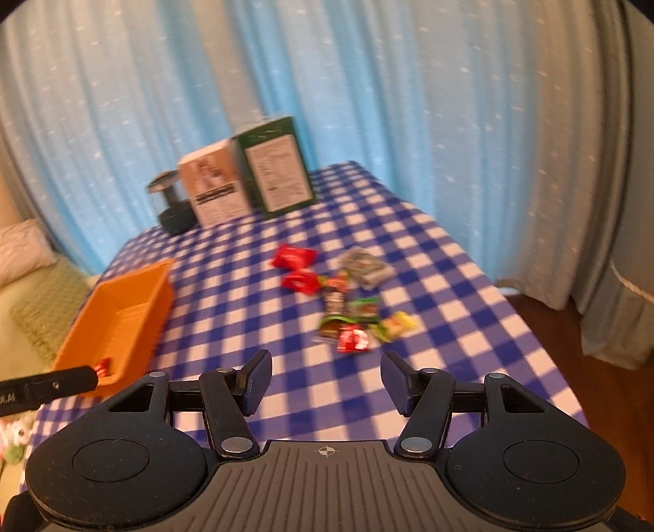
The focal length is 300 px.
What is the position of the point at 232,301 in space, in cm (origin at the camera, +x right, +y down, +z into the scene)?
(-14.6, 2.9, 46.4)

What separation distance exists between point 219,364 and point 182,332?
114 mm

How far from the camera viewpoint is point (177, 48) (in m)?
0.67

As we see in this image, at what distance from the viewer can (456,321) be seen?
32.7 centimetres

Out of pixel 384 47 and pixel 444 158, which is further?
pixel 444 158

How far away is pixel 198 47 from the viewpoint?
695mm

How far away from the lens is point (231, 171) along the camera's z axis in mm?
652

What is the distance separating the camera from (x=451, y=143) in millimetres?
805

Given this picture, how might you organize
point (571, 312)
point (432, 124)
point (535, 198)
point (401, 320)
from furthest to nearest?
point (571, 312)
point (535, 198)
point (432, 124)
point (401, 320)

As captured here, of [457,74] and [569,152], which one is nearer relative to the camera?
[457,74]

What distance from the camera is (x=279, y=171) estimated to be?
1.968 ft

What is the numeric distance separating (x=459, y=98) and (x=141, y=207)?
1.22 metres

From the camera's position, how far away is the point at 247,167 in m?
0.58

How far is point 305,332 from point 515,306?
3.966 ft

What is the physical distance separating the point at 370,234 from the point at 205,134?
0.74 m

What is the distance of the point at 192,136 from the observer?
86.8cm

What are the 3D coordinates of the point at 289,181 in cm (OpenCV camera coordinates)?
(-7.7, -21.5, 61.6)

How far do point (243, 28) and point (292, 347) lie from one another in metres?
0.86

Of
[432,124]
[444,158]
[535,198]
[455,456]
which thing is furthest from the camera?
[535,198]

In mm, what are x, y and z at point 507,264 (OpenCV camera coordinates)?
(771, -79, 1139)

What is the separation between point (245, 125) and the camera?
698 millimetres

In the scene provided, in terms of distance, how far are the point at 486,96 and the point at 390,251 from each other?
672mm
